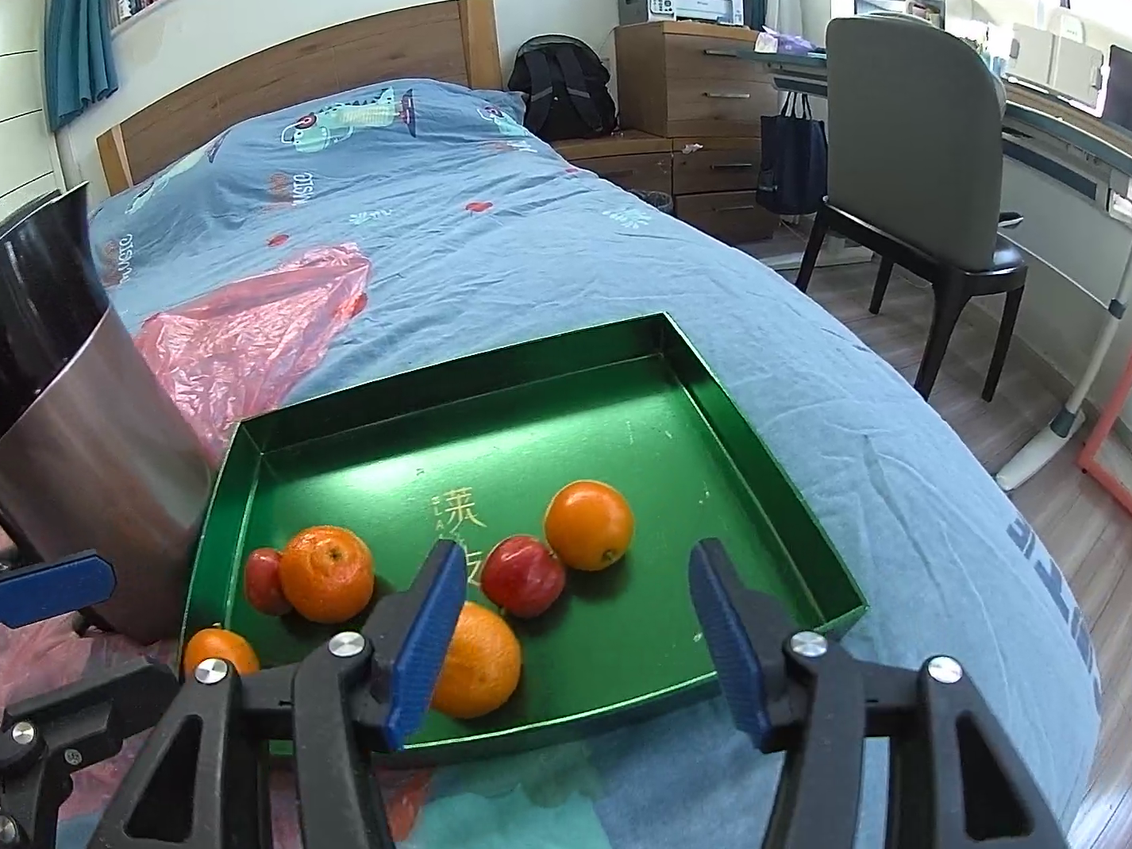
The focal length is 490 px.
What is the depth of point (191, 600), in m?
0.17
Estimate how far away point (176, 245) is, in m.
0.79
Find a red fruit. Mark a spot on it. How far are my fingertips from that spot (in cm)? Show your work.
Where the fingertips would meet: pixel (580, 556), depth ≈ 12.9 cm
Red fruit: pixel (522, 578), depth ≈ 18.4 cm
Ahead = object depth - fingertip depth = 18.4 - 12.9 = 5.5 cm
Right of the fingertips ≈ -2.2 cm
Down from the fingertips ≈ 2.5 cm
Straight-line distance = √(ahead² + right² + down²) = √(5.5² + (-2.2)² + 2.5²) = 6.4 cm
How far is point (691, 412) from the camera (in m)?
0.28
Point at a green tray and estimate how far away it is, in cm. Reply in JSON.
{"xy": [461, 449], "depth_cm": 27.6}
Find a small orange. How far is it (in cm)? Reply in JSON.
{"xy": [479, 679], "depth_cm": 15.0}
